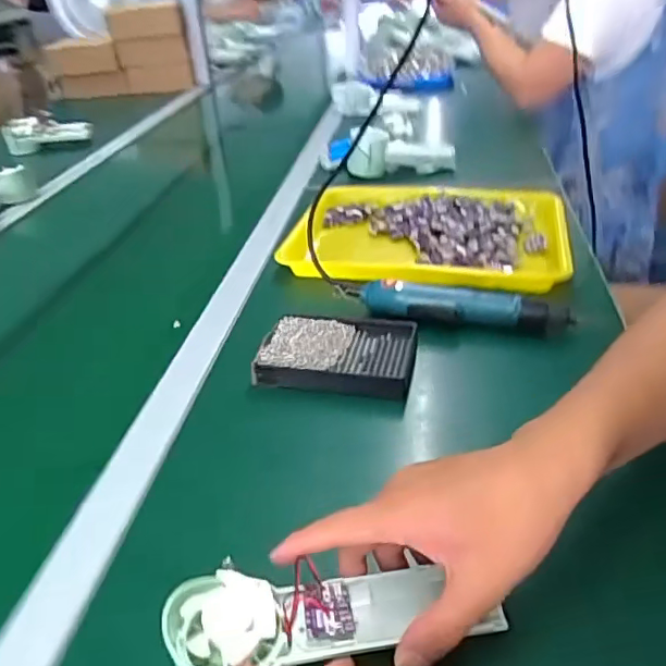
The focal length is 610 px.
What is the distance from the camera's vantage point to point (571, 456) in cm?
32.2

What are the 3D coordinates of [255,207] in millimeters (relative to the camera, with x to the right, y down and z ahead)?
(-166, -268, 1298)

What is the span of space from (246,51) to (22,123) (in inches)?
42.74

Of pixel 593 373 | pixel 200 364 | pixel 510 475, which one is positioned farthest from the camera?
pixel 200 364

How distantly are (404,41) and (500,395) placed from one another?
1414 mm

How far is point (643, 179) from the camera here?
4.079 feet

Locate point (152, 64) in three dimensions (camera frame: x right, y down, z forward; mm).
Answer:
(-498, -741, 1683)

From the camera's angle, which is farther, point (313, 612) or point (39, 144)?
point (39, 144)

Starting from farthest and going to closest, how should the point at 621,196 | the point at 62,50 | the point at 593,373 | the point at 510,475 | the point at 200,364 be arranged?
the point at 62,50
the point at 621,196
the point at 200,364
the point at 593,373
the point at 510,475

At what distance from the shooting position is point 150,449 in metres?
0.51

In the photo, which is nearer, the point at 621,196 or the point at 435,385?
the point at 435,385

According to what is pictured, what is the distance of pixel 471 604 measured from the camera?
0.30 meters

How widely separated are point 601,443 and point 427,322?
0.956 feet

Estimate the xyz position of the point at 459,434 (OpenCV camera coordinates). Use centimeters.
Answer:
(11.6, 9.3, 55.6)

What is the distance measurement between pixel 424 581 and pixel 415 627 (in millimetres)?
43

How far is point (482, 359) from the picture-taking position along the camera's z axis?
0.58 meters

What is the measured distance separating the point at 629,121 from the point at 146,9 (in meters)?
1.20

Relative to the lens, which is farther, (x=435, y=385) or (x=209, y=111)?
(x=209, y=111)

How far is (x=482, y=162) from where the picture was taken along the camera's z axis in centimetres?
126.3

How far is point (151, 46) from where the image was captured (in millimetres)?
1645

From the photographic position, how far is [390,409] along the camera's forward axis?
0.53 metres

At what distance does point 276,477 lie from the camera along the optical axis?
0.53 meters

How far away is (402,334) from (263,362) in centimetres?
13.6
